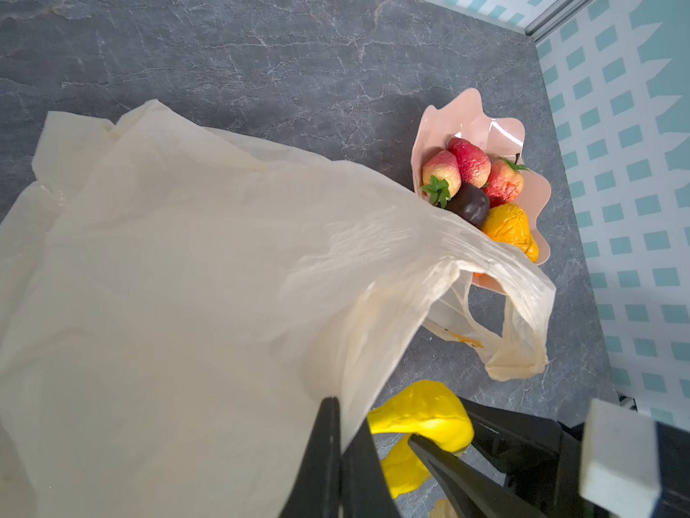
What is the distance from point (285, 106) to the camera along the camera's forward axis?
0.333 metres

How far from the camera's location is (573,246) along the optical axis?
1.901ft

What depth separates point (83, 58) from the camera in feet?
0.815

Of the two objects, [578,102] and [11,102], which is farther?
[578,102]

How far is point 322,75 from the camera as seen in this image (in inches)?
14.23

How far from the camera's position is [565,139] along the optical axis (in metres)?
0.635

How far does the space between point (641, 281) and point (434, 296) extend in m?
0.684

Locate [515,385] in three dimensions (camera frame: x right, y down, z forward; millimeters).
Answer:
(258, 179, 451)

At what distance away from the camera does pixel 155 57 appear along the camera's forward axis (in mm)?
276

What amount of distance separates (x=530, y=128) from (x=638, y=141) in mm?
180

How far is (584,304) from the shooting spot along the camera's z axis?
569 mm

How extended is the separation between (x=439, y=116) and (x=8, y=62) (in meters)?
0.428

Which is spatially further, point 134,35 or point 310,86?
point 310,86

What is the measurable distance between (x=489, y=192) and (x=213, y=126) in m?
0.366

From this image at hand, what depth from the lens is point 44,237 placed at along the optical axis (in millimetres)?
219

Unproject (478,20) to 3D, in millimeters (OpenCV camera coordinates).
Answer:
(247, -414, 533)

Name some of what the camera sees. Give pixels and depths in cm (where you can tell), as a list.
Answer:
- held banana (418, 414): 18.4 cm
- bowl (474, 120): 41.4 cm
- plastic bag (188, 270)
- fence wall (659, 224): 52.7 cm

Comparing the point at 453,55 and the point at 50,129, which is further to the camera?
the point at 453,55
